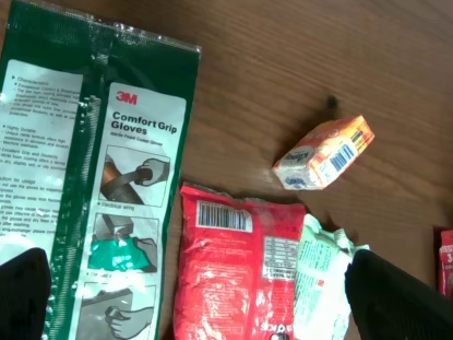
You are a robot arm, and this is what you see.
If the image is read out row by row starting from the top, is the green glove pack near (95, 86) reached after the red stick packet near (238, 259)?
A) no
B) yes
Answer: A
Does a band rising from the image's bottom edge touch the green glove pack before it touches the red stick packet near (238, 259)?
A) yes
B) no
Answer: B
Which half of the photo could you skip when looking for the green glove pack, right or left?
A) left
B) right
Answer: B
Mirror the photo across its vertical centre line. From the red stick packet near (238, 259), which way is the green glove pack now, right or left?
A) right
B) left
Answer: A
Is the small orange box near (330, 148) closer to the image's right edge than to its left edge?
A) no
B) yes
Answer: B
